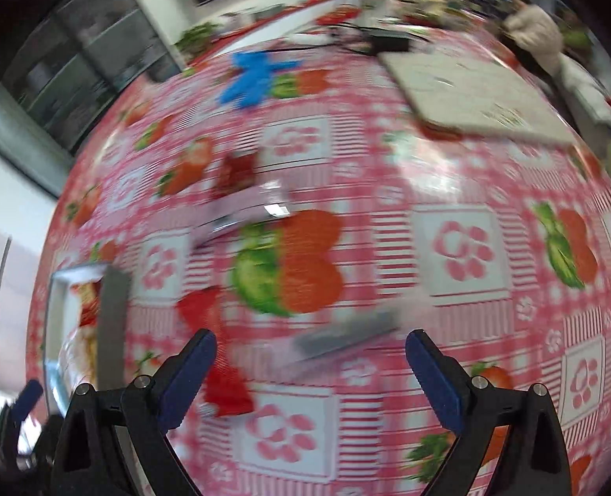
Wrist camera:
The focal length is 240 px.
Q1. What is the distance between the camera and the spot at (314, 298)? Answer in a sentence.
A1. That's 5.9 inches.

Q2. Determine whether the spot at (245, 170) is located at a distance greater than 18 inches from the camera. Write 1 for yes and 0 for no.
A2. 0

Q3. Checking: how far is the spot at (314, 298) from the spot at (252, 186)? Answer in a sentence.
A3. It comes to 4.2 inches.

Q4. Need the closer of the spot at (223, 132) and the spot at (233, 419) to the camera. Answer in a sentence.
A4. The spot at (233, 419) is the nearer one.

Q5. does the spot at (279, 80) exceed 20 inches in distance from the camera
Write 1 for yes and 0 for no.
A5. 0

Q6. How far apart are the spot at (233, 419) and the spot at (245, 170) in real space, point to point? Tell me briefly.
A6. 7.3 inches

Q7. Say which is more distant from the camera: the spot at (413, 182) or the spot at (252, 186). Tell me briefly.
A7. The spot at (252, 186), by depth.

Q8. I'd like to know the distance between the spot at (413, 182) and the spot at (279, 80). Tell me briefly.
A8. Approximately 9.4 inches.

